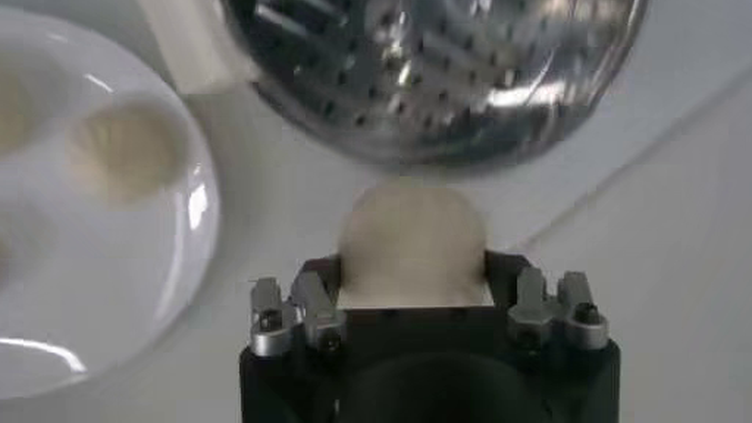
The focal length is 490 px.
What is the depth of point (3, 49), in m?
0.385
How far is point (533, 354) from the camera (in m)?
0.142
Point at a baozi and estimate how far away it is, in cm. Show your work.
Position in the image: (413, 240)
Edges: (340, 241), (486, 241)
Size in the image = 486 - 340 = 146 px
True size: about 7.0 cm
Depth = focal length * true size / size in the image = 490 * 7.0 / 146 = 23.5 cm
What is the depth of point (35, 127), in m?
0.407
